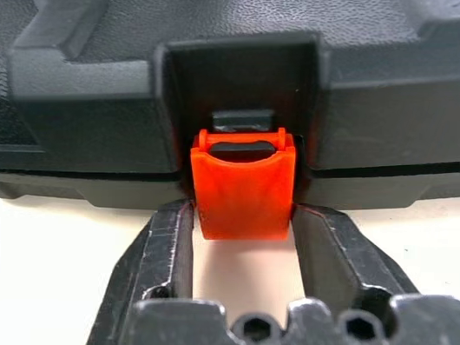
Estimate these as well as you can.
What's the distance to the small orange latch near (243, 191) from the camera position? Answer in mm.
Approximately 90 mm.
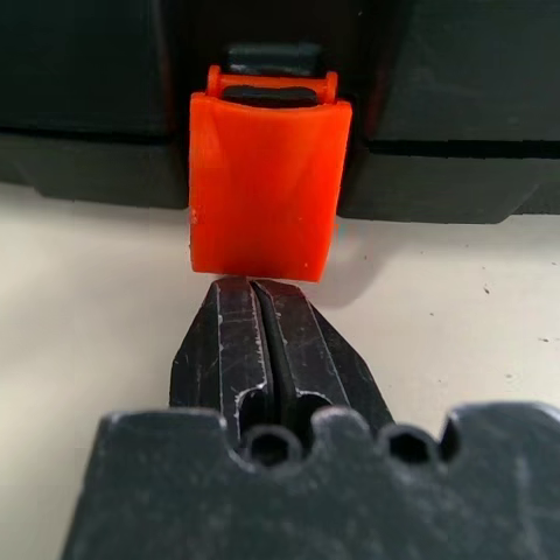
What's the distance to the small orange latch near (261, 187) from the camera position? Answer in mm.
Approximately 79 mm.
